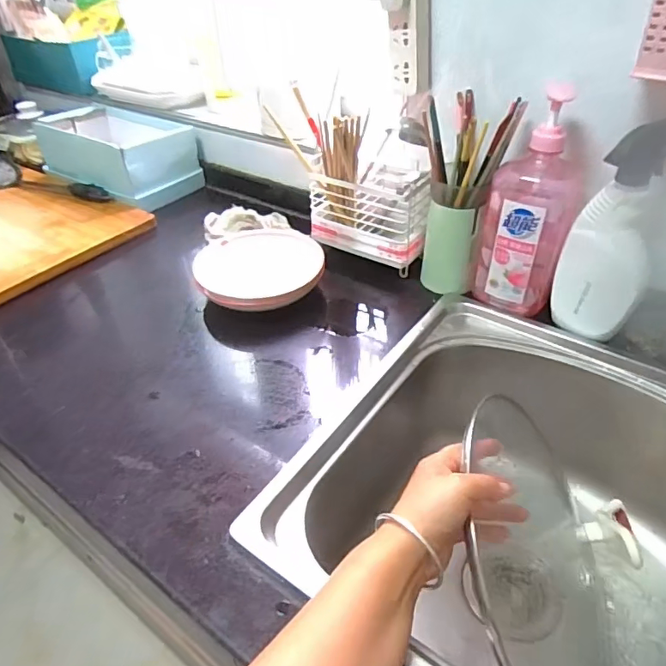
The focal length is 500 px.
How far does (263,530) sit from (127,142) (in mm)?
900

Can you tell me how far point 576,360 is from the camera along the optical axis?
1.922 feet

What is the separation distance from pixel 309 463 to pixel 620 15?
1.728 feet

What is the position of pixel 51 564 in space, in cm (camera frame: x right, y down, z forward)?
(-65.2, 53.7, 116.5)

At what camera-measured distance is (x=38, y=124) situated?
2.933 ft

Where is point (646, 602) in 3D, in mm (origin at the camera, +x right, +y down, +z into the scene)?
(346, 296, 553)

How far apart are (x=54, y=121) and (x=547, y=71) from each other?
84.8 centimetres

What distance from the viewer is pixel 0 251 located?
0.75 meters

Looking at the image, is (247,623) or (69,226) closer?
(247,623)

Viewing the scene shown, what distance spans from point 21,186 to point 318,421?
2.516 feet

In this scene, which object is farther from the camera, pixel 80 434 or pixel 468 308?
pixel 468 308

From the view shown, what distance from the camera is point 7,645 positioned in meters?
1.07

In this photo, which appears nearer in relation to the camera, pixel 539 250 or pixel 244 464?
pixel 244 464

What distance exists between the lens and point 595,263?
0.55 metres

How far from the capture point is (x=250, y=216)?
2.567ft

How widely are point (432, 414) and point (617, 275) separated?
0.842ft

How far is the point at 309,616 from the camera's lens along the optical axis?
332 mm

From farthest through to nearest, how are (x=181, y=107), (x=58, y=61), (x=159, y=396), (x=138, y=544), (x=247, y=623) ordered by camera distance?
(x=58, y=61) > (x=181, y=107) > (x=159, y=396) > (x=138, y=544) > (x=247, y=623)

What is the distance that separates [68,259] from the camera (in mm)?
744

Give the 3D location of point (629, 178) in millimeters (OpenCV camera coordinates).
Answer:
(293, -152, 496)

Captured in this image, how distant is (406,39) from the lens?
0.58 metres

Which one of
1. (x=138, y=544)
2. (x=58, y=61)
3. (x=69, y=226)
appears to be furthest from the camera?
(x=58, y=61)

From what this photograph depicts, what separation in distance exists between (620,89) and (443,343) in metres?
0.33
